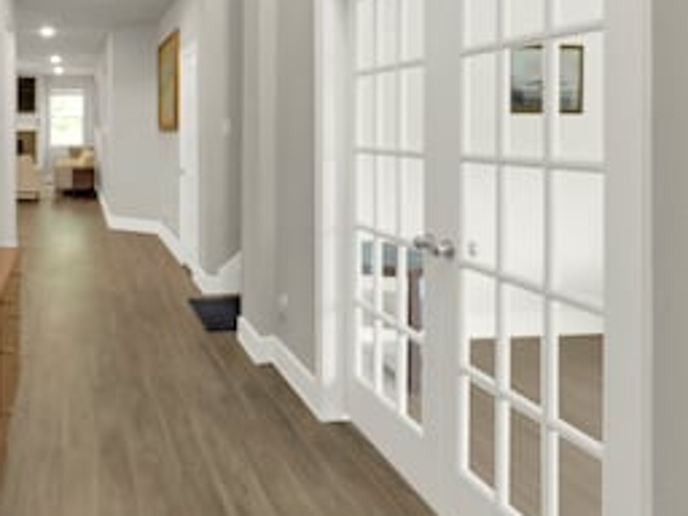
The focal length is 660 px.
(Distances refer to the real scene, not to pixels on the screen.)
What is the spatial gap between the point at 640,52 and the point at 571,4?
1.33ft

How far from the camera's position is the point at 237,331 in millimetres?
4275

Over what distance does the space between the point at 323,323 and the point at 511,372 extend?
1118mm

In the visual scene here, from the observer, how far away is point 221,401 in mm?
3247

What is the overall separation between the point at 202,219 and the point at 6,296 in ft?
10.7

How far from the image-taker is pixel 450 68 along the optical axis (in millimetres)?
2232

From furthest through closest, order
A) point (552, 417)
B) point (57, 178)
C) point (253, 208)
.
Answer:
1. point (57, 178)
2. point (253, 208)
3. point (552, 417)

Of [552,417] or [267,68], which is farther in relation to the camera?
[267,68]

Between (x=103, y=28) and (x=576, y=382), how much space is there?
23.8ft

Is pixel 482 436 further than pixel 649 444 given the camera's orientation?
Yes

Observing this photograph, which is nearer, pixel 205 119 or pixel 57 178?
pixel 205 119

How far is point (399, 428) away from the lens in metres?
2.78

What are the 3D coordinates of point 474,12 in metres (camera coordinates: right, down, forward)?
(0.38, -0.77, 2.12)

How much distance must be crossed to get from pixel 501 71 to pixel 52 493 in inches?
79.3

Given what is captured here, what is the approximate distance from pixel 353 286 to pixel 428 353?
662mm

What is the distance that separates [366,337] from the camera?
3.05 meters

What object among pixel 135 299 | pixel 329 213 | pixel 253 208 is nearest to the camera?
pixel 329 213

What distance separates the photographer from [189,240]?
5949 mm

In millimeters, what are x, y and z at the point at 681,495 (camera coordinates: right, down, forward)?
(568, 404, 1540)

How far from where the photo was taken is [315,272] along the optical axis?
315cm

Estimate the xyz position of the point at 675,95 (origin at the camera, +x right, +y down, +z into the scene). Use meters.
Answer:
(0.58, -0.32, 1.41)

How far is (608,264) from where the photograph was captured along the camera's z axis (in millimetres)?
1590

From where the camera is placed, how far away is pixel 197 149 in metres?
5.36
